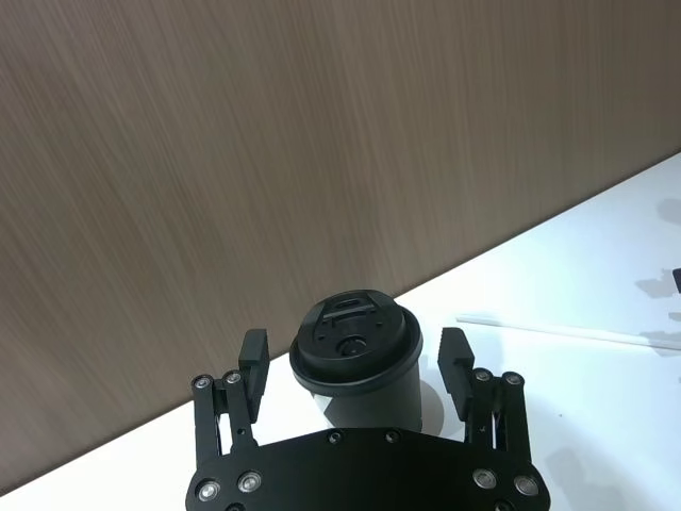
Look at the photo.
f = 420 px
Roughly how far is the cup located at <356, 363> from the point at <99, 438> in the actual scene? Approximately 301mm.
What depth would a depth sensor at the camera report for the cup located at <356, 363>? Approximately 245mm.
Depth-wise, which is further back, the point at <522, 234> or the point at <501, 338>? The point at <522, 234>.
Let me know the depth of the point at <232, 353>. Approximately 428mm.
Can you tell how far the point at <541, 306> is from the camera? Approximately 412mm.
